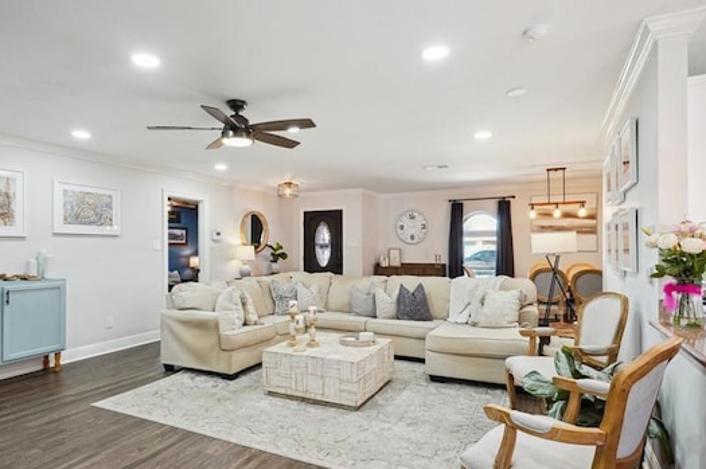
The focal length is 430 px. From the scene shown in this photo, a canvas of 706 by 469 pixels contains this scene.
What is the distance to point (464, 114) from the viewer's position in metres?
3.83

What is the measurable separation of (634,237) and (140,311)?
5.52 metres

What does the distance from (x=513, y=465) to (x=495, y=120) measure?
314cm

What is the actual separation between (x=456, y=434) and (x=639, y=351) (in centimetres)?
127

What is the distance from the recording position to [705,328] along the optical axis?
2054 millimetres

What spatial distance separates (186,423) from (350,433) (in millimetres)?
1215

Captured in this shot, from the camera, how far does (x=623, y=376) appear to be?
4.68 ft

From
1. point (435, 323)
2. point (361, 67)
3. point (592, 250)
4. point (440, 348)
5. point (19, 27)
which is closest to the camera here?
point (19, 27)

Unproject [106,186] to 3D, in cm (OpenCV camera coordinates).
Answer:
(-310, -61, 523)

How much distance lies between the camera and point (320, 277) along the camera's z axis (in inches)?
242

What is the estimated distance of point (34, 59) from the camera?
2.55 metres

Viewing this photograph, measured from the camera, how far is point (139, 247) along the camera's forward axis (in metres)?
5.63

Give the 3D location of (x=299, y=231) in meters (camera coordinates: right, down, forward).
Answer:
(-1.14, -0.05, 8.91)

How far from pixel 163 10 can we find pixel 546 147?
4.41 m

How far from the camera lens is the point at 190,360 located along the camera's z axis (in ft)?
13.8

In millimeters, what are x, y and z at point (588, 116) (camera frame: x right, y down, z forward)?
(2059, -1034, 3943)

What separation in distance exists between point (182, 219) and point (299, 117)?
248 inches

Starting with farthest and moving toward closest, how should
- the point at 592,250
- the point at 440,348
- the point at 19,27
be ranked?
the point at 592,250, the point at 440,348, the point at 19,27

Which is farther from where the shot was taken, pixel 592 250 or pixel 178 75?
pixel 592 250

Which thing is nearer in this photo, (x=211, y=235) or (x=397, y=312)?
(x=397, y=312)

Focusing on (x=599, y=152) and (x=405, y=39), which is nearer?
(x=405, y=39)

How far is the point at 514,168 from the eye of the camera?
6474 millimetres

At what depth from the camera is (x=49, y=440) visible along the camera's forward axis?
273 centimetres
